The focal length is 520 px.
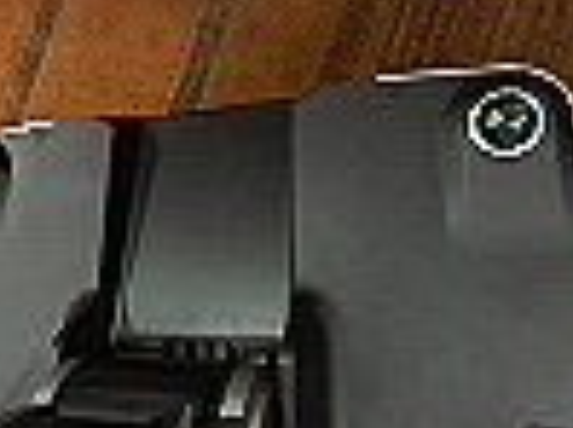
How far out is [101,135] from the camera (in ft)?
1.727

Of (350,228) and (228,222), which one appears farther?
(228,222)

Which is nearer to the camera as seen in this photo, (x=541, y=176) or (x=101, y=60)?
(x=541, y=176)

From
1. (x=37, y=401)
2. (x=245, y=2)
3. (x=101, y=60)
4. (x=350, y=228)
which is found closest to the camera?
(x=37, y=401)

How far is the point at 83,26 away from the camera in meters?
0.868

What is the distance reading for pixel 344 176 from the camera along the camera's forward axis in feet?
1.442

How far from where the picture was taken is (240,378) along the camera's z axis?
0.351 m

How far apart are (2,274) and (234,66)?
433mm

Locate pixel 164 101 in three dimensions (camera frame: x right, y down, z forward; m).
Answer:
(-0.194, -0.180, 0.828)

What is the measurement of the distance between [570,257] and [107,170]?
16.33 inches

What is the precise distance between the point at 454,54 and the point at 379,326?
0.445 meters

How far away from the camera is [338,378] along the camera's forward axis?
398 millimetres

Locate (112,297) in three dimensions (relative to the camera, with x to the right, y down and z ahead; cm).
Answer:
(-16.7, 8.1, 50.1)

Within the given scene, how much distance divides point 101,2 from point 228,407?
75.5 centimetres

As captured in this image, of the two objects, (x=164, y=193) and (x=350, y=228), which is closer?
(x=350, y=228)

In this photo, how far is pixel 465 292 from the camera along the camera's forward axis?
398 mm

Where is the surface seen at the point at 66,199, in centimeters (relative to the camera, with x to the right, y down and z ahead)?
(-22.2, -1.5, 52.3)

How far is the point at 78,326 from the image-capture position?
1.544ft

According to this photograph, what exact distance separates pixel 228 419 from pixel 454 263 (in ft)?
0.671

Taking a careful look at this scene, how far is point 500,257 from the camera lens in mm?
398

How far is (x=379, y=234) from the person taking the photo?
0.422m

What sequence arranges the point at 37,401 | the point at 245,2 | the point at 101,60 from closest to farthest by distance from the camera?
the point at 37,401 < the point at 245,2 < the point at 101,60

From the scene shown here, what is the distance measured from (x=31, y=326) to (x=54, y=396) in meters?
0.161
